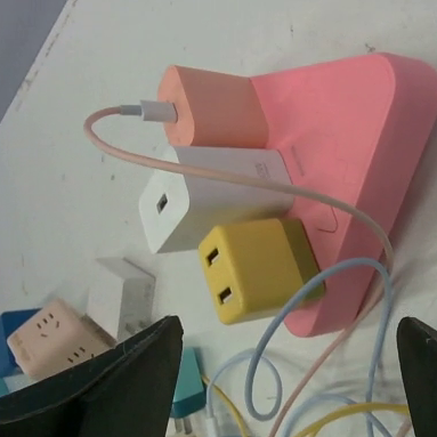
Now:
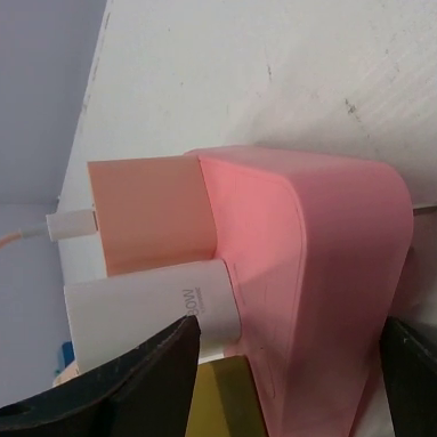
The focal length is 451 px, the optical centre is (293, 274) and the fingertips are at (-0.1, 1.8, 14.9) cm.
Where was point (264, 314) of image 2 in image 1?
[333, 168]
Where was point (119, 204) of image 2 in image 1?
[202, 98]
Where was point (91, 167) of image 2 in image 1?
[178, 68]
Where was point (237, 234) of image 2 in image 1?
[302, 119]
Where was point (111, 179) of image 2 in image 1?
[194, 78]
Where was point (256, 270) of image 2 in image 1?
[325, 137]
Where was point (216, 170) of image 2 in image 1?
[277, 79]
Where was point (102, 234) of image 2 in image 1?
[191, 115]
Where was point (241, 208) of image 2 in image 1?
[311, 99]
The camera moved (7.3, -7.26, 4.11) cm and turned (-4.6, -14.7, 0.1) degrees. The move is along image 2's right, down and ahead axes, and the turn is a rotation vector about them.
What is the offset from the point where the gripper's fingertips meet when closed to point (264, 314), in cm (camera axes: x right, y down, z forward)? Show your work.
Match in image 1: (333, 168)
Lens distortion: small
Without the rotation = (333, 168) rotated by (4.6, 14.7, -0.1) degrees = (457, 121)
Disparity in x = 457 − 264 = 193 px
Pixels from centre = 457 − 293 = 164 px
Depth = (focal length × move right − pixels from centre × move ahead) ÷ disparity = (451 × 7.3 − 164 × 4.11) ÷ 193 = (3292.3 − 674.04) ÷ 193 = 2618.26 ÷ 193 = 13.6 cm
Right of the camera = (x − centre x) × depth ÷ focal length = (264 − 293) × 13.6 ÷ 451 = -0.9 cm
Down from the camera = (y − centre y) × depth ÷ focal length = (314 − 274) × 13.6 ÷ 451 = 1.2 cm
Offset = (right, down, depth) − fingertips = (-0.9, 1.2, 13.6) − (-0.1, 1.8, 14.9) = (-0.8, -0.6, -1.3) cm
Is that point where the fingertips would close? maybe
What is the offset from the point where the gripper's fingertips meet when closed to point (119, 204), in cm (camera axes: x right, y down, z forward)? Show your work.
Match in image 1: (202, 98)
Lens distortion: small
Without the rotation = (202, 98) rotated by (4.6, 14.7, -0.1) degrees = (318, 59)
Disparity in x = 318 − 119 = 199 px
Pixels from centre = 318 − 293 = 25 px
Depth = (focal length × move right − pixels from centre × move ahead) ÷ disparity = (451 × 7.3 − 25 × 4.11) ÷ 199 = (3292.3 − 102.75) ÷ 199 = 3189.55 ÷ 199 = 16.0 cm
Right of the camera = (x − centre x) × depth ÷ focal length = (119 − 293) × 16.0 ÷ 451 = -6.2 cm
Down from the camera = (y − centre y) × depth ÷ focal length = (204 − 274) × 16.0 ÷ 451 = -2.5 cm
Offset = (right, down, depth) − fingertips = (-6.2, -2.5, 16.0) − (-0.1, 1.8, 14.9) = (-6.1, -4.3, 1.1) cm
Is that point where the fingertips would close? no
